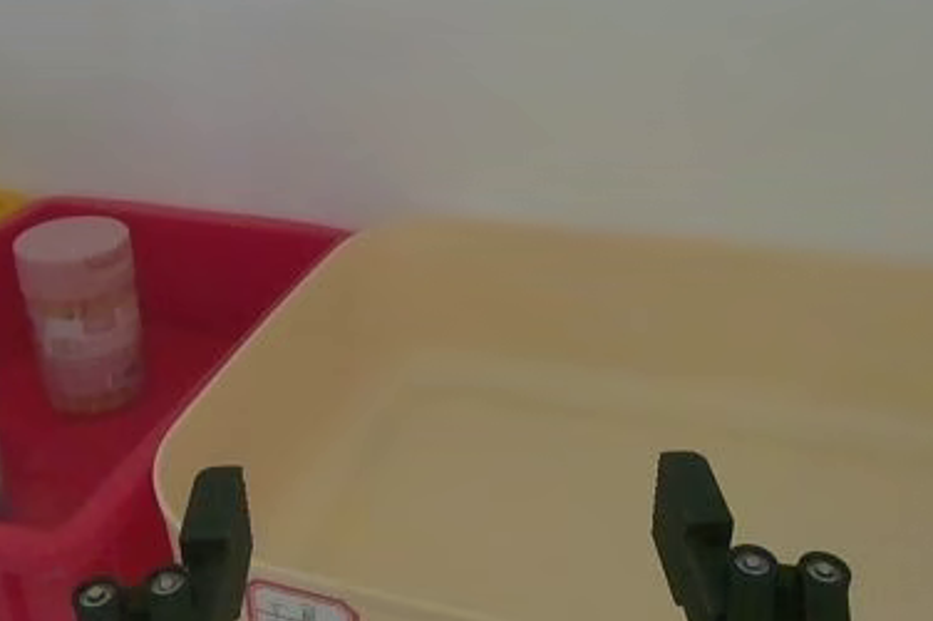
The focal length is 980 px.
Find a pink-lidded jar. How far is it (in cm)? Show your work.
Pixel: (75, 262)
Endpoints: (66, 220), (104, 410)
Span in the image = √((104 - 66)² + (410 - 220)²) = 194 px
Actual span ≈ 8.7 cm
Distance from the camera = focal length · actual span / span in the image = 980 · 8.7 / 194 = 43.9 cm
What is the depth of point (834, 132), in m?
0.408
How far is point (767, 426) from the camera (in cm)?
43.8
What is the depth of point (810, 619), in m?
0.140
